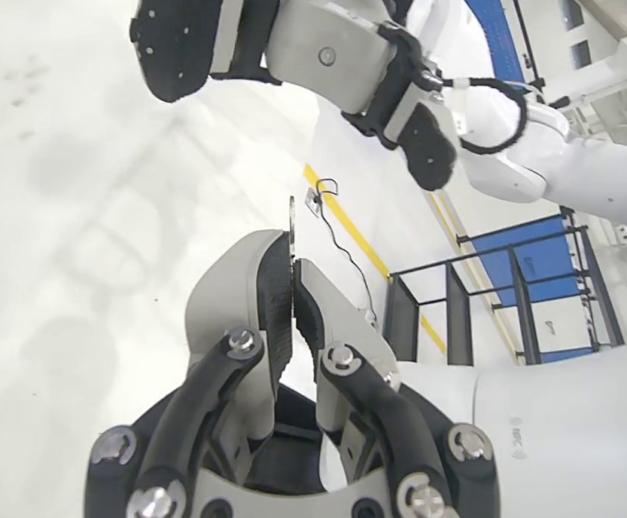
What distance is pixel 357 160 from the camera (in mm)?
2307

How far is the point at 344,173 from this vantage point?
2.100 metres

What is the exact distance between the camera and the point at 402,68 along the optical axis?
16.7 centimetres

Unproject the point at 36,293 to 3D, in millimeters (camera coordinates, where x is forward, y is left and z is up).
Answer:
(208, 168, -21)

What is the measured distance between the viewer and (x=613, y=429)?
0.309 metres

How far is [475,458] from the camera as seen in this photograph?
0.235 feet

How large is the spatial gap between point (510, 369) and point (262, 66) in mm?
422

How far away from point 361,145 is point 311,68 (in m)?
2.369

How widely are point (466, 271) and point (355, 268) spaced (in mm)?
2119

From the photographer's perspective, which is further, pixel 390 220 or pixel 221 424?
pixel 390 220

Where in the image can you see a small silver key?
[291,223]

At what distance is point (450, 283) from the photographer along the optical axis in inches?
71.63

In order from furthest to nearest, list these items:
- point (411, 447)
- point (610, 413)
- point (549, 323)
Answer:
point (549, 323) > point (610, 413) > point (411, 447)

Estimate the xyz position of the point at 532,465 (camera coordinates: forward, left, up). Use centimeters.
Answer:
(32.9, -20.6, -19.4)

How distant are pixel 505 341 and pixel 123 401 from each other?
455.5cm

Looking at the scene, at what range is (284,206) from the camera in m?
0.464

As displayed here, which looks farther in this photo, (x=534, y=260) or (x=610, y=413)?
(x=534, y=260)

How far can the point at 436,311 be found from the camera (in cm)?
286.4
